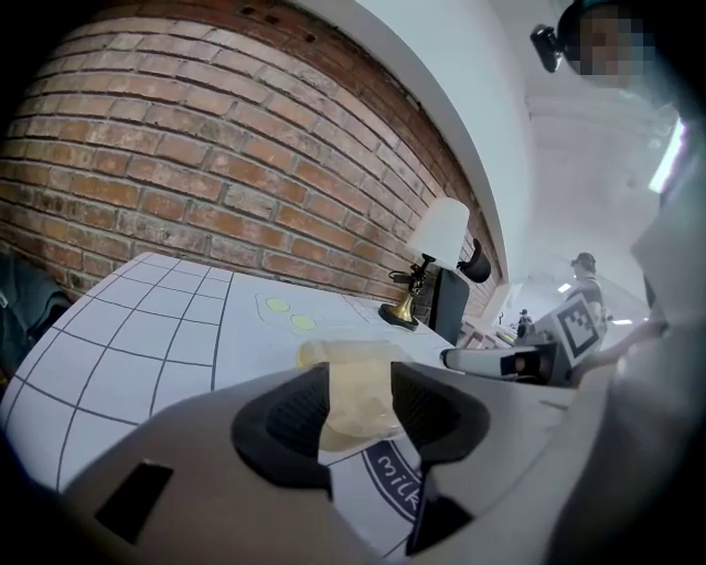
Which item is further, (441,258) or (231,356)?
(441,258)

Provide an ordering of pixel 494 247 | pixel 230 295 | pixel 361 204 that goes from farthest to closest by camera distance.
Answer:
pixel 494 247
pixel 361 204
pixel 230 295

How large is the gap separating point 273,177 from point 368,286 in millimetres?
451

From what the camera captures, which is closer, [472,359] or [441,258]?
[472,359]

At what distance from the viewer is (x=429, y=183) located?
1.827 feet

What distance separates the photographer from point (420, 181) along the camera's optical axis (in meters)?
0.532

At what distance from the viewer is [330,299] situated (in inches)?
17.22

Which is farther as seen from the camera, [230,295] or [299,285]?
[299,285]

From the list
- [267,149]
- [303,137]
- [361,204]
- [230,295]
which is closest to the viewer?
[230,295]

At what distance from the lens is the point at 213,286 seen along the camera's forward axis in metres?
0.243

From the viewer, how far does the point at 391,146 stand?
416 mm

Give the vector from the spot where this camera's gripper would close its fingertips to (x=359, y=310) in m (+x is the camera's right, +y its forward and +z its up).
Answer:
(0.004, 0.343, -0.021)

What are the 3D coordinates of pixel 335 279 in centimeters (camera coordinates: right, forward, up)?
(-5.9, 51.7, 1.2)

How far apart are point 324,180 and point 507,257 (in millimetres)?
1723

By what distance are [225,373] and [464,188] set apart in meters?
1.056

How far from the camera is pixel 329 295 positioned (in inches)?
18.36

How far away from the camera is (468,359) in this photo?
5.88 inches

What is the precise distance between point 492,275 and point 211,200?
227.0 cm

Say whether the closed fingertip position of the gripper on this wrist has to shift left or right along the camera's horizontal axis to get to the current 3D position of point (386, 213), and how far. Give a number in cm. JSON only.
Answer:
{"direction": "right", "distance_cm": 9.6}

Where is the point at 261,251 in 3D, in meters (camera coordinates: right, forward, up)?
(-0.223, 0.367, 0.078)

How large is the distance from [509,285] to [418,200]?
2.393m

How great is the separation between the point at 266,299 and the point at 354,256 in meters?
0.303

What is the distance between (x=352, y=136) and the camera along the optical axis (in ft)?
1.159

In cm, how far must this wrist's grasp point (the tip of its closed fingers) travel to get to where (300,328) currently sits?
18.5

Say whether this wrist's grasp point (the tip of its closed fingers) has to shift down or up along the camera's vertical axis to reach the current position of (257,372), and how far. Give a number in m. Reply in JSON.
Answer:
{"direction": "down", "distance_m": 0.043}

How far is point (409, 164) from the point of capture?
47.7 centimetres

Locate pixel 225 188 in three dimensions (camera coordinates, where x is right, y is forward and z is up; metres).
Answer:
(-0.270, 0.268, 0.200)
